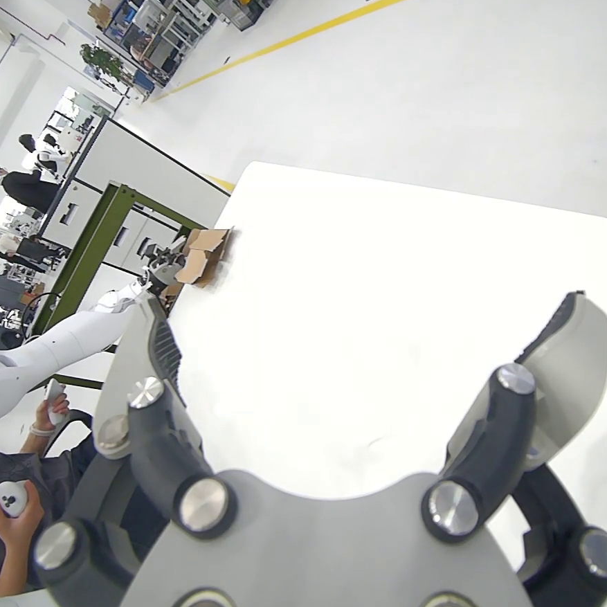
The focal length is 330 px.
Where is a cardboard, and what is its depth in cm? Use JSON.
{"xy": [206, 245], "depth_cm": 69.3}
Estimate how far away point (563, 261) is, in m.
0.291
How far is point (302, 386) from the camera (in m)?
0.442
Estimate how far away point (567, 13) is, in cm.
113.2
